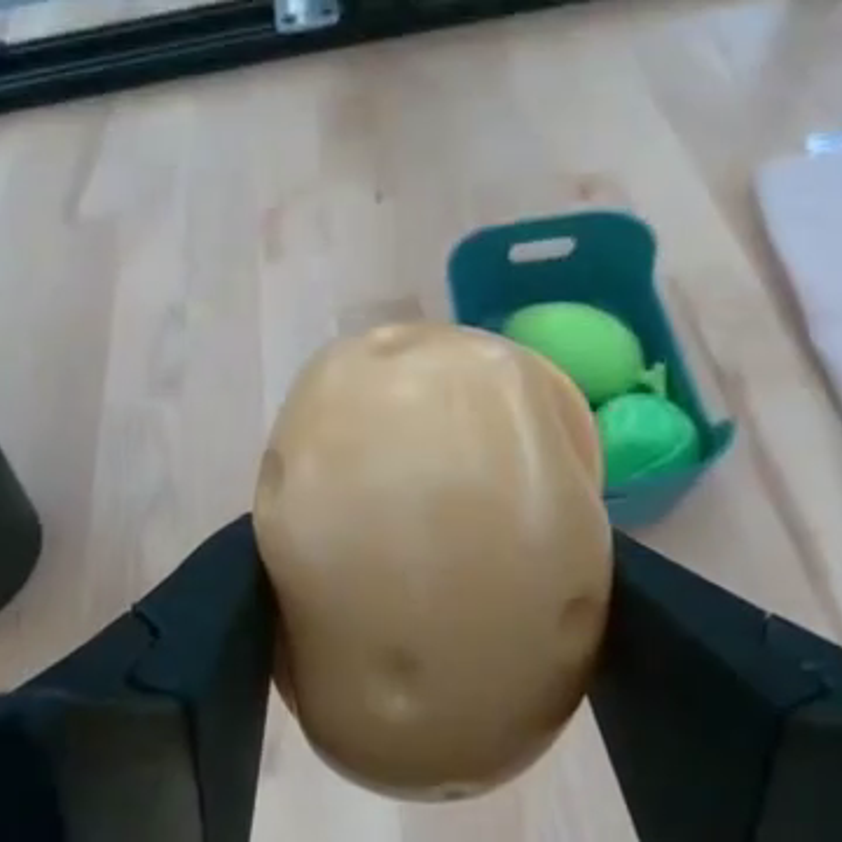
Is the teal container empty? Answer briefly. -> No, it holds green items.
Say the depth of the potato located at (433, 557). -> 7.9 centimeters
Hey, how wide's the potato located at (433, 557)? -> 3.9 centimeters
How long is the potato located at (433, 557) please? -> 5.5 centimeters
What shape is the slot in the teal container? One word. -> Oblong
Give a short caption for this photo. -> Gripper holding a potato above a table
